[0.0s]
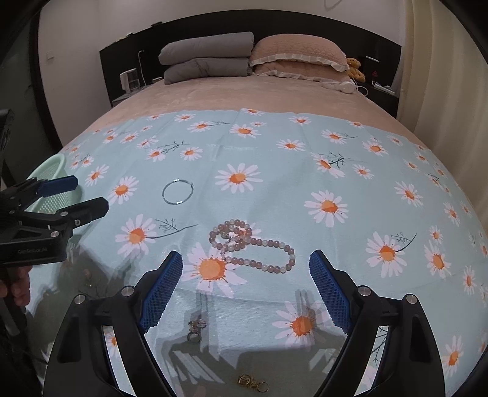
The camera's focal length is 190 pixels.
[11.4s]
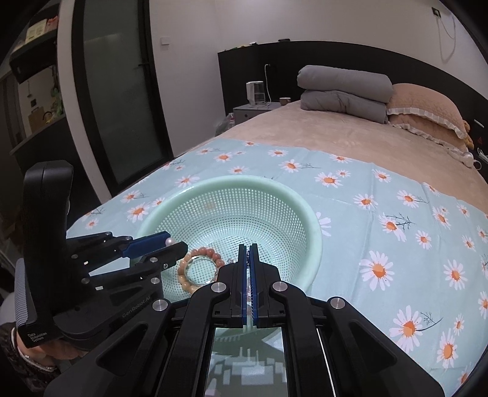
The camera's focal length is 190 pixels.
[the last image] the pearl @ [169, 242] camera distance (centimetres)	18.4
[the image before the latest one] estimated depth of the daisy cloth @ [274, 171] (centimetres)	27.7
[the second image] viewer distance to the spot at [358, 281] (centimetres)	19.3
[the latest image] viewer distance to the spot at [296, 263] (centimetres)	19.9
